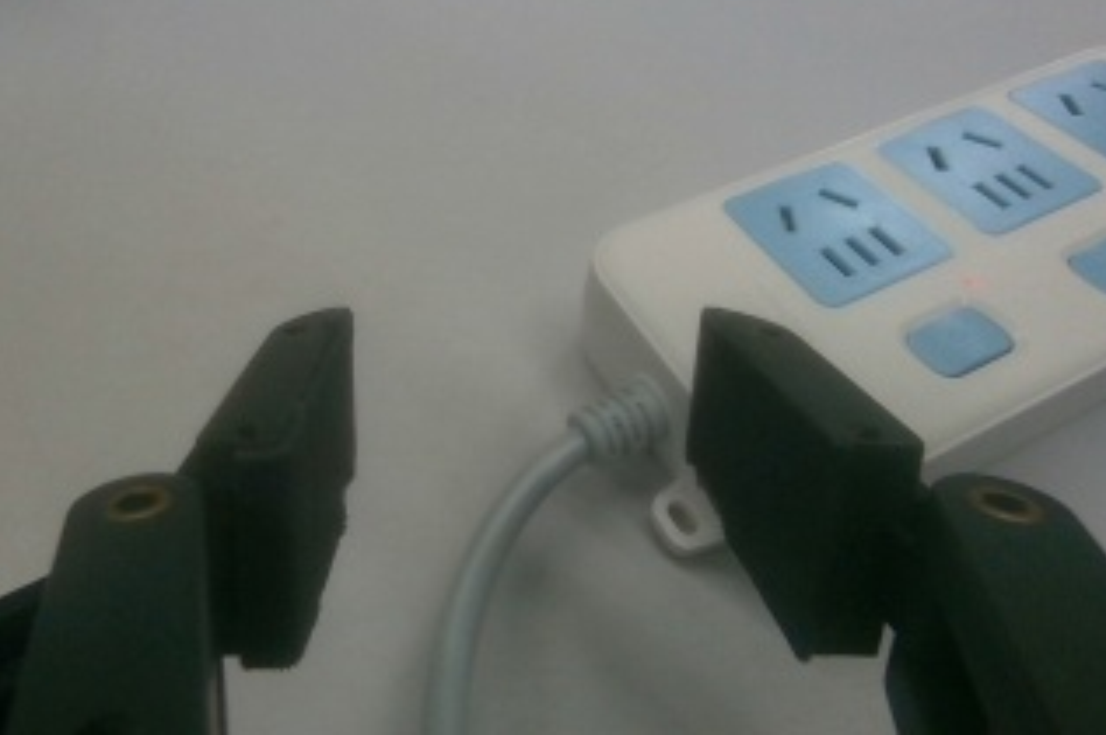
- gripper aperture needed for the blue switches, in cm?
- about 1.1 cm
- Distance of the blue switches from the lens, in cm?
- about 13.8 cm
